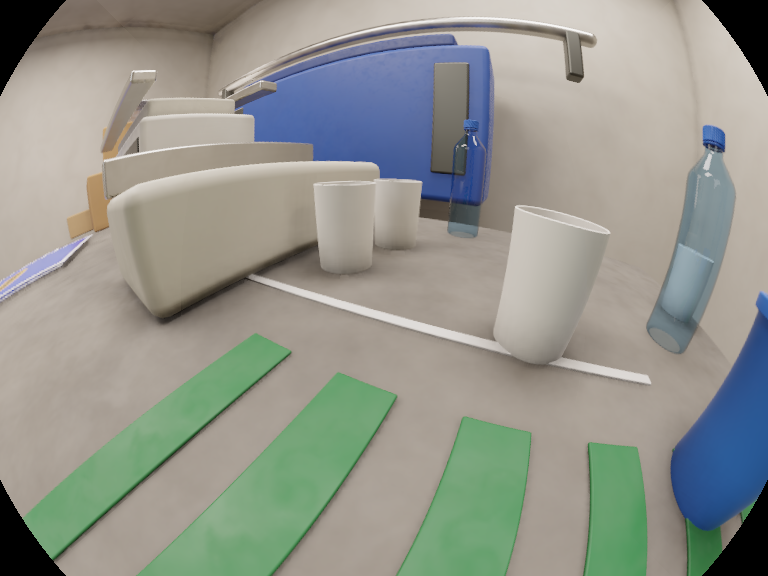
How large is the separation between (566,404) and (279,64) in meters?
2.140

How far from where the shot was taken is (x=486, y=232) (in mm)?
559

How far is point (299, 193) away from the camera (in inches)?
13.14

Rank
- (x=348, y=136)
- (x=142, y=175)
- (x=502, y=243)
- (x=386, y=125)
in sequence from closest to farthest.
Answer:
(x=142, y=175)
(x=502, y=243)
(x=386, y=125)
(x=348, y=136)

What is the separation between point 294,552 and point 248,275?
0.981 feet

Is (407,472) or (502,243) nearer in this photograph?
(407,472)

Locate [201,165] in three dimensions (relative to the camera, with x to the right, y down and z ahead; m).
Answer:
(-0.319, -0.214, 0.338)

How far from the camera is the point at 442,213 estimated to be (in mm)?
1567

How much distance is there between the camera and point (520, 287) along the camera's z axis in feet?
0.532

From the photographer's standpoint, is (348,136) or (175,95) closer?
(348,136)

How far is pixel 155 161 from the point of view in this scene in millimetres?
257

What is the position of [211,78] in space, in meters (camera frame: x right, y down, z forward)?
(-2.080, -2.526, 1.882)

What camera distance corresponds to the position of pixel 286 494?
0.085 m

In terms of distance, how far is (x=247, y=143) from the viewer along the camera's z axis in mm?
410

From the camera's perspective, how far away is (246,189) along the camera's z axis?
0.252 metres

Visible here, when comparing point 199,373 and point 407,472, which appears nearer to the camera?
point 407,472

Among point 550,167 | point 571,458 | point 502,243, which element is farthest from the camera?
point 550,167

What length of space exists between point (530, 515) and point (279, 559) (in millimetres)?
112

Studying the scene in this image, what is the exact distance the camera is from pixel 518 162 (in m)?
1.232

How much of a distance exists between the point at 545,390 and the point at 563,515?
9.1 centimetres

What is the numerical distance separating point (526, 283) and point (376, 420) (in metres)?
0.129

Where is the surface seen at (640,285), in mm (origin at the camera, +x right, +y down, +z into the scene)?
(497, -5, 325)

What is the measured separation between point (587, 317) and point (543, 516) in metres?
0.236
